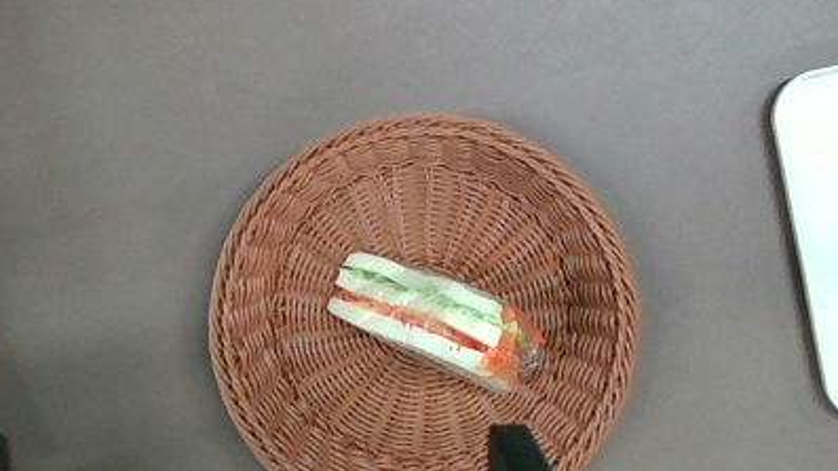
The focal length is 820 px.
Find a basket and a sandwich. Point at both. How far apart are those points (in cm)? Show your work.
Basket: pixel (345, 440), depth ≈ 60.4 cm
Sandwich: pixel (429, 319), depth ≈ 51.7 cm
Difference in the image plane ≈ 11.9 cm
Depth difference = 60.4 - 51.7 = 8.7 cm
Total distance = √(difference in the image plane² + depth difference²) = √(11.9² + 8.7²) = 14.7 cm
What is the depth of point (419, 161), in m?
0.591
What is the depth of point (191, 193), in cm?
61.6
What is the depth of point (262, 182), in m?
0.562
